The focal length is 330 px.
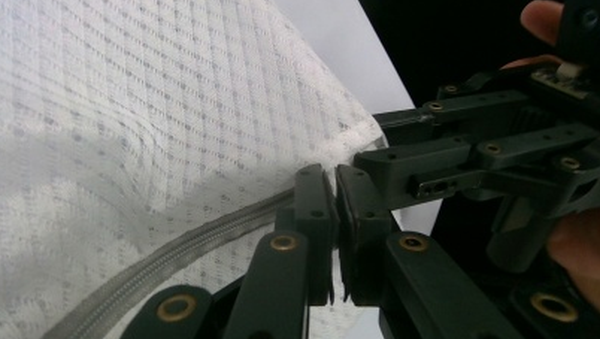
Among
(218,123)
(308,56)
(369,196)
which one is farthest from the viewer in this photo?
(308,56)

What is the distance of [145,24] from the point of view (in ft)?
0.382

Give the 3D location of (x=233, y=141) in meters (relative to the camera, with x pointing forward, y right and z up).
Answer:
(0.109, -0.022, 0.010)

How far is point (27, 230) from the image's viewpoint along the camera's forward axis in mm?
81

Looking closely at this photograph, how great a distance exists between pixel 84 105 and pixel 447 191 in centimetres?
12.8

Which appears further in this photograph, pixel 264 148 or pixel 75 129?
pixel 264 148

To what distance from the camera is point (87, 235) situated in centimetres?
9.0

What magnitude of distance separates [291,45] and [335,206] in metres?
0.080

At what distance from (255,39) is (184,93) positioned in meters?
0.045

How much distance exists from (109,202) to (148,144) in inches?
0.83

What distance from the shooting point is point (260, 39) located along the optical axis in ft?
0.452

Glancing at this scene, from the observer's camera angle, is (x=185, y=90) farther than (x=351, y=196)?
Yes

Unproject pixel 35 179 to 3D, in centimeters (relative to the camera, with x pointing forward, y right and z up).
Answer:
(8.4, -7.0, -0.3)

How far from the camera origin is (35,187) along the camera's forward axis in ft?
0.275

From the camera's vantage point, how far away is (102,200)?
9.3 cm

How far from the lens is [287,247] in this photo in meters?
0.068

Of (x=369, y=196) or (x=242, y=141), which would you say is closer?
(x=369, y=196)

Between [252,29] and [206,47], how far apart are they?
21 mm

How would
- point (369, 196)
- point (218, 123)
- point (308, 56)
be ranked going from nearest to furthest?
1. point (369, 196)
2. point (218, 123)
3. point (308, 56)

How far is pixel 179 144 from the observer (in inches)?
4.19

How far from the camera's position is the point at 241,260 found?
11.1 cm

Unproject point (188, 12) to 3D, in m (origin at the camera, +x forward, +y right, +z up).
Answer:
(0.134, -0.046, 0.065)

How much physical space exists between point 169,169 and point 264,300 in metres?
0.066
